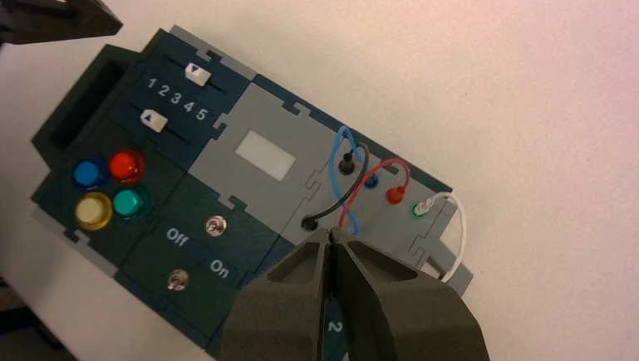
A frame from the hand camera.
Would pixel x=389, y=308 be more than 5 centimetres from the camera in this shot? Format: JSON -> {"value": true}
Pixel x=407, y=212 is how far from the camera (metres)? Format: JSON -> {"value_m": 0.291}
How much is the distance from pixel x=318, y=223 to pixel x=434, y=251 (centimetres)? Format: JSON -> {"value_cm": 9.5}
